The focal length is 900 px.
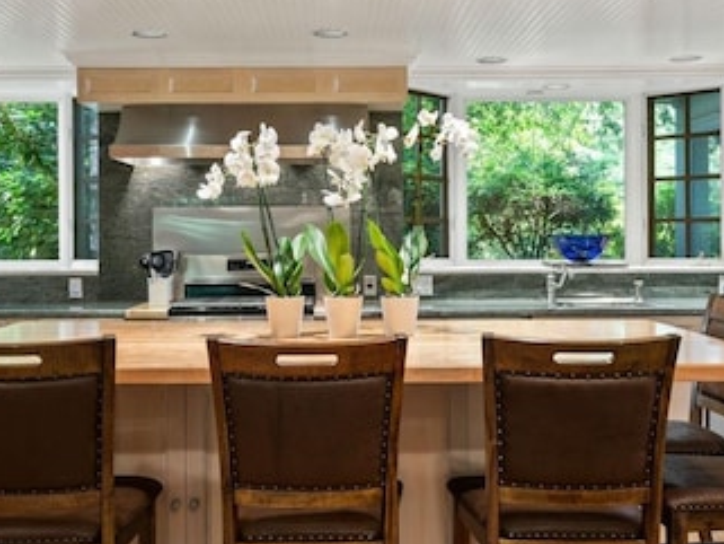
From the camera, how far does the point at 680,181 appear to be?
569 cm

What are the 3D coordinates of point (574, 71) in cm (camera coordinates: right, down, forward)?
(123, -117, 527)

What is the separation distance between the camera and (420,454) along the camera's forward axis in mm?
2549

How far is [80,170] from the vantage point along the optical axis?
215 inches

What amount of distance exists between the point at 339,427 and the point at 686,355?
101 centimetres

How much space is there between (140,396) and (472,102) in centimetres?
382

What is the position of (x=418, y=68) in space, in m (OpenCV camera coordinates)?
(0.33, -1.19, 5.27)

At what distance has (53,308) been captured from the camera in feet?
15.8

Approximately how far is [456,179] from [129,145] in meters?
2.07

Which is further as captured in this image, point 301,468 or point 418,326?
point 418,326

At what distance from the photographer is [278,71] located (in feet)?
15.7

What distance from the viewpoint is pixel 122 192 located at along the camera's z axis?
5.28 meters

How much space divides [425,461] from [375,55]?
2.77m

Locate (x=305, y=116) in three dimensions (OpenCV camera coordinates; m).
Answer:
(-0.31, -0.85, 4.88)

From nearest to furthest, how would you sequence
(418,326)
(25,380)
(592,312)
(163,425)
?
(25,380)
(163,425)
(418,326)
(592,312)

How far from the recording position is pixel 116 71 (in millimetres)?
4744

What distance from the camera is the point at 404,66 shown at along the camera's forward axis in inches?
189

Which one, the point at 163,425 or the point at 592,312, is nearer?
the point at 163,425

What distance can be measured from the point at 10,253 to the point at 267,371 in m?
4.06

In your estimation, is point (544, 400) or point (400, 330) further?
point (400, 330)

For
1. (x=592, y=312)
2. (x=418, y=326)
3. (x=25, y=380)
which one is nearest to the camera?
(x=25, y=380)

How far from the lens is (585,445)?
203cm

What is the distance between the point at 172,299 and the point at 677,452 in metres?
3.14
